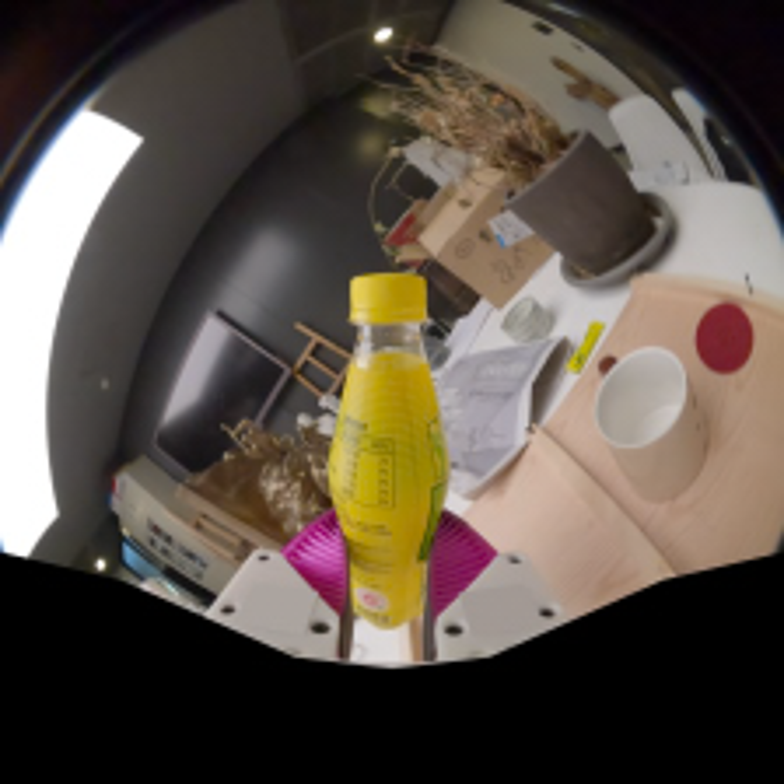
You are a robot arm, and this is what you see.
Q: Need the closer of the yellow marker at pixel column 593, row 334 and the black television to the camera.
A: yellow marker
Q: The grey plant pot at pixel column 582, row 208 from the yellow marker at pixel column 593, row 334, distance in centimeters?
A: 17.9
